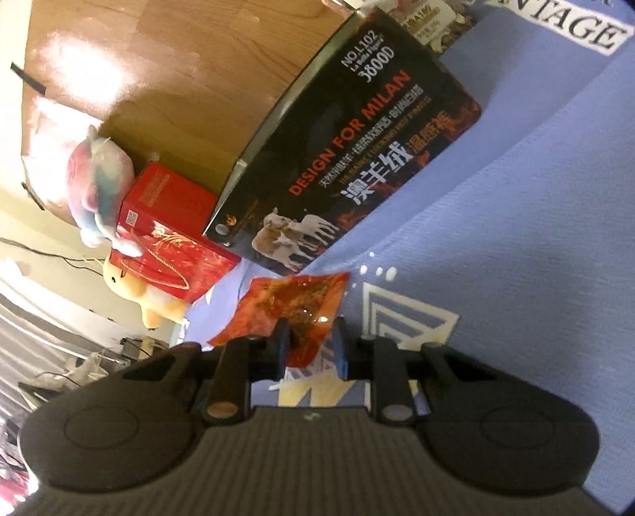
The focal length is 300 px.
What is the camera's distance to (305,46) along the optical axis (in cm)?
29.8

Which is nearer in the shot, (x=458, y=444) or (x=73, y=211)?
(x=458, y=444)

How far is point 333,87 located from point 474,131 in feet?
0.27

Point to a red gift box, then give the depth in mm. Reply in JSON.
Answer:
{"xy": [167, 238], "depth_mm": 399}

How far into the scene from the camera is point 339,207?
193 millimetres

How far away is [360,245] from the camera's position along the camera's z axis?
188 millimetres

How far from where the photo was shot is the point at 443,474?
0.04 m

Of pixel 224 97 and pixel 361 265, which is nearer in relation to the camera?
pixel 361 265

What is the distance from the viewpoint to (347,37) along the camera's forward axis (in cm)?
11.4

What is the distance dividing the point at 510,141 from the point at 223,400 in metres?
0.16

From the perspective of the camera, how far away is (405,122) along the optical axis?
0.14 meters

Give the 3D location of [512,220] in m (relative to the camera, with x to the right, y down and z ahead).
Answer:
(0.082, -0.014, 0.099)

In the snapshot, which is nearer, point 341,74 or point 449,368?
point 449,368

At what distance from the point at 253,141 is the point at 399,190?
0.18 m

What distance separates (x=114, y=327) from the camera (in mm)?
704

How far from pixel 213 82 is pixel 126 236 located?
25.5 centimetres

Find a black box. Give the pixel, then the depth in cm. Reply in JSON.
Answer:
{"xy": [357, 139], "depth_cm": 15.5}

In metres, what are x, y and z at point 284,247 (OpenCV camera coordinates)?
(-0.019, -0.006, 0.225)

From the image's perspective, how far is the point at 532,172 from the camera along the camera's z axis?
95mm
